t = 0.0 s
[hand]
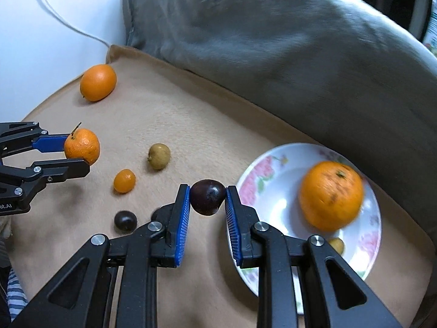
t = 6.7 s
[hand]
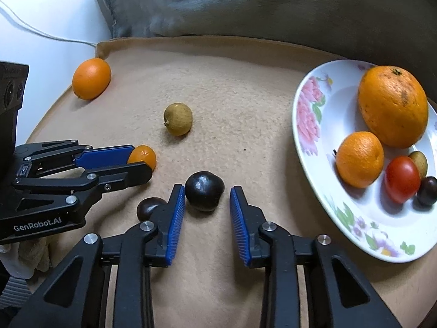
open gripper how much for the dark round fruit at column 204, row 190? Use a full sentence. The real-world width of the dark round fruit at column 204, row 190 is close to 2.5 cm.
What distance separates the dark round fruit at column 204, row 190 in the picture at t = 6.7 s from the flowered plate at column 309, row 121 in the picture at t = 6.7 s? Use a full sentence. Taking depth into account, the dark round fruit at column 204, row 190 in the picture at t = 6.7 s and the flowered plate at column 309, row 121 in the picture at t = 6.7 s are 8.6 cm apart.
